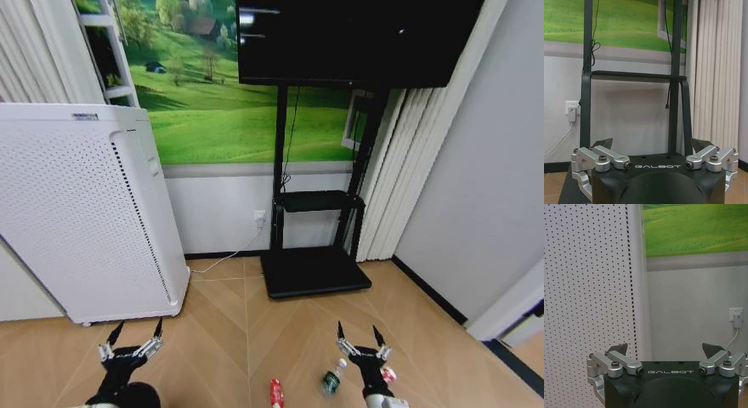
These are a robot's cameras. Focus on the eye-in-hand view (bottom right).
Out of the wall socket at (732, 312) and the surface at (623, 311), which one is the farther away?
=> the wall socket at (732, 312)
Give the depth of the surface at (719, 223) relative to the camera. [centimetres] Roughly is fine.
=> roughly 96 centimetres
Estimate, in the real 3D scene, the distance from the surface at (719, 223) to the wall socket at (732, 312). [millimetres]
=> roughly 539 millimetres
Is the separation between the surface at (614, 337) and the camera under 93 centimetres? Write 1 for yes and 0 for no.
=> 1
